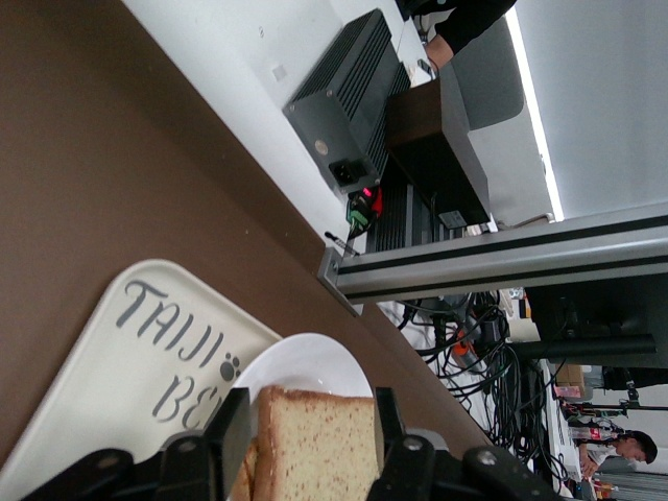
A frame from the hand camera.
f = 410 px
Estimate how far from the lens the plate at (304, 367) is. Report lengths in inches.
13.0 in.
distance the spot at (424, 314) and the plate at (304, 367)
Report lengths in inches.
Somewhere around 13.2 in.
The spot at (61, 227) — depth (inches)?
Somewhere near 8.4 in.
